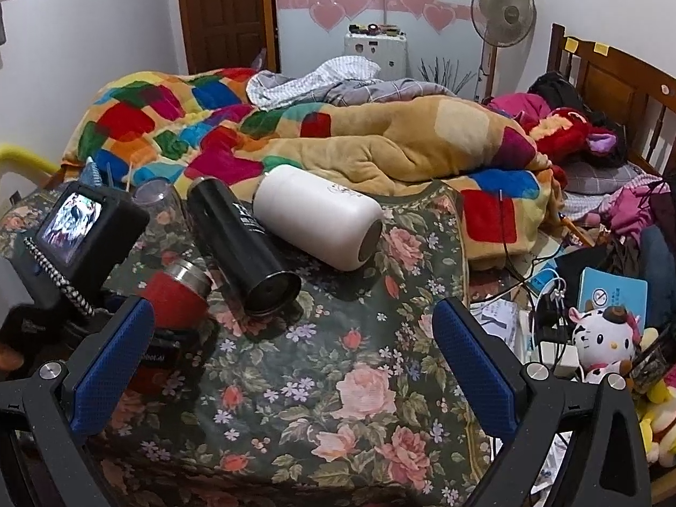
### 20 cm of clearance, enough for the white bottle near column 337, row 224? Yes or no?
Yes

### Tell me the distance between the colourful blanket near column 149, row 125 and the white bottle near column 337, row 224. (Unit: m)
0.741 m

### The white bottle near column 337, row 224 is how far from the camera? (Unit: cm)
32.3 cm

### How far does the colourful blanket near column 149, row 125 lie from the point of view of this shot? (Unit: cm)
86.1 cm

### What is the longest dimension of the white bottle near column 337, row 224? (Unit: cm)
14.6 cm

